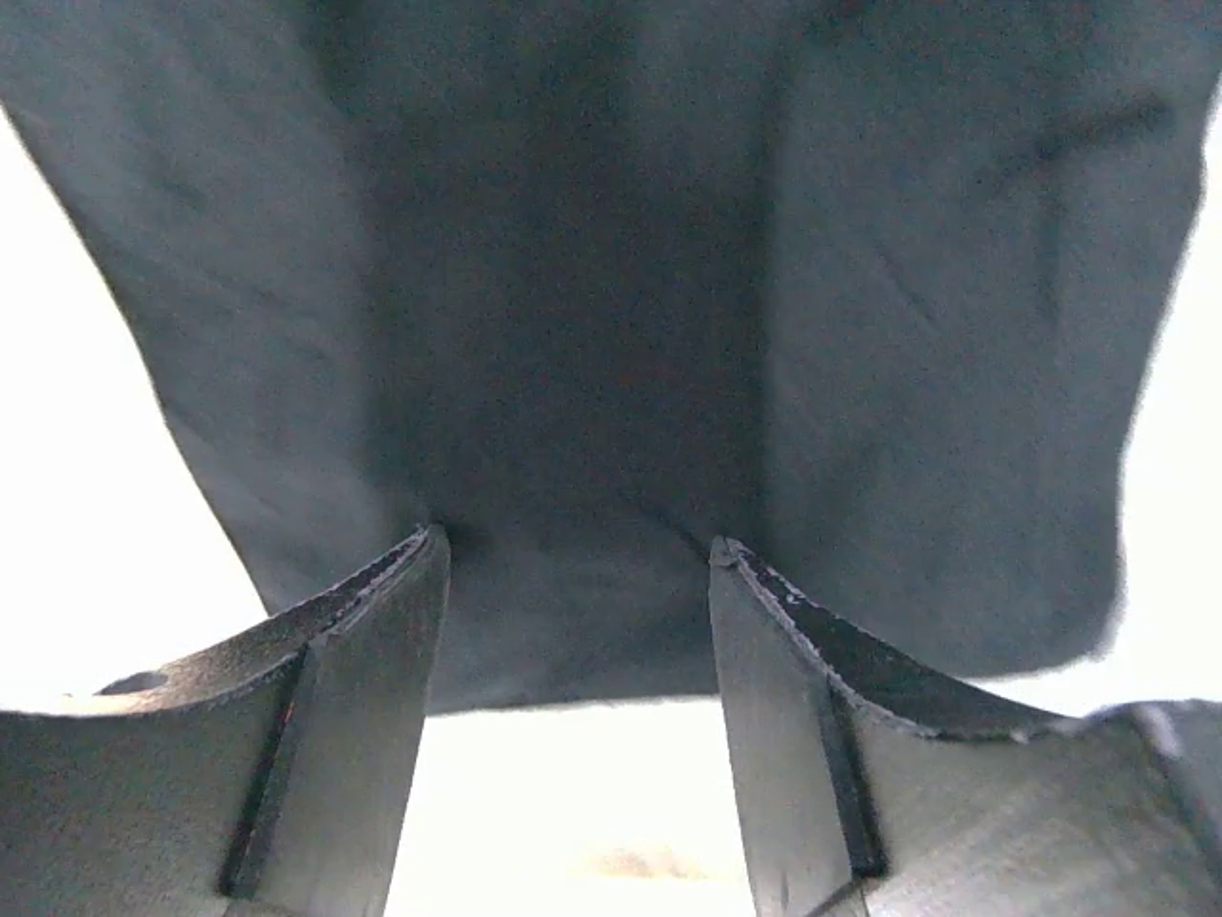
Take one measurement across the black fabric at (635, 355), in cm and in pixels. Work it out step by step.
Physical size ≈ 17.9 cm
Edges: (146, 355), (1146, 355)
Size in pixels = 1146 − 146 = 1000 px
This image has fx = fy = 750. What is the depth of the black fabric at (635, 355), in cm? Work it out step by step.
Distance = focal length × physical size ÷ size in pixels = 750 × 17.9 ÷ 1000 = 13.4 cm
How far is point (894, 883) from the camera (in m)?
0.061
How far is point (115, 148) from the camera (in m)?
0.116
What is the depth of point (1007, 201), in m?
0.117
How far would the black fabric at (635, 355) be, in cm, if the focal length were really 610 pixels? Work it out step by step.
Distance = focal length × physical size ÷ size in pixels = 610 × 17.9 ÷ 1000 = 10.9 cm
